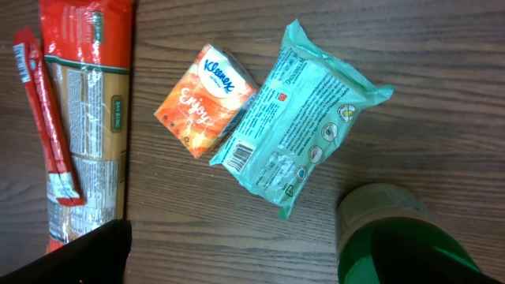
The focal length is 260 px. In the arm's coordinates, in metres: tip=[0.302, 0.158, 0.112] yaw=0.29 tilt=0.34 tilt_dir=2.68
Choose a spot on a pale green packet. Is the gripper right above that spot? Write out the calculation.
Pale green packet: at (314, 95)
Where the gripper would land: (284, 163)
Offset right in the image ~ 0.019 m
Offset up in the image ~ 0.050 m
Image right, in the arm's axes = (cos(yaw), sin(yaw)) = (cos(0.29), sin(0.29)) = (0.958, 0.286)
Image up, in the arm's axes = (-sin(yaw), cos(yaw)) = (-0.286, 0.958)
Move = offset right * image right + offset up * image up = 0.019 * (0.958, 0.286) + 0.050 * (-0.286, 0.958) = (0.004, 0.053) m
Target = tip + move = (0.302, 0.158) + (0.004, 0.053) = (0.306, 0.211) m
Length of the move = sqrt(0.004**2 + 0.053**2) = 0.053 m
Lined up (within 0.02 m)? 0.053 >= 0.02, so no
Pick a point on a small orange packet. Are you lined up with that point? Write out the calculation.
Small orange packet: at (203, 107)
Where the gripper would land: (284, 163)
Offset right in the image ~ -0.061 m
Offset up in the image ~ 0.039 m
Image right, in the arm's axes = (cos(yaw), sin(yaw)) = (cos(0.29), sin(0.29)) = (0.958, 0.286)
Image up, in the arm's axes = (-sin(yaw), cos(yaw)) = (-0.286, 0.958)
Move = offset right * image right + offset up * image up = -0.061 * (0.958, 0.286) + 0.039 * (-0.286, 0.958) = (-0.070, 0.020) m
Target = tip + move = (0.302, 0.158) + (-0.070, 0.020) = (0.232, 0.178) m
Length of the move = sqrt((-0.070)**2 + 0.020**2) = 0.073 m
Lined up (within 0.02 m)? 0.073 >= 0.02, so no
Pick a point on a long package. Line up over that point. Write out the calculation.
Long package: at (87, 24)
Where the gripper would land: (284, 163)
Offset right in the image ~ -0.158 m
Offset up in the image ~ 0.103 m
Image right, in the arm's axes = (cos(yaw), sin(yaw)) = (cos(0.29), sin(0.29)) = (0.958, 0.286)
Image up, in the arm's axes = (-sin(yaw), cos(yaw)) = (-0.286, 0.958)
Move = offset right * image right + offset up * image up = -0.158 * (0.958, 0.286) + 0.103 * (-0.286, 0.958) = (-0.181, 0.053) m
Target = tip + move = (0.302, 0.158) + (-0.181, 0.053) = (0.121, 0.211) m
Length of the move = sqrt((-0.181)**2 + 0.053**2) = 0.189 m
Lined up to begin with (within 0.02 m)? 0.189 >= 0.02, so no
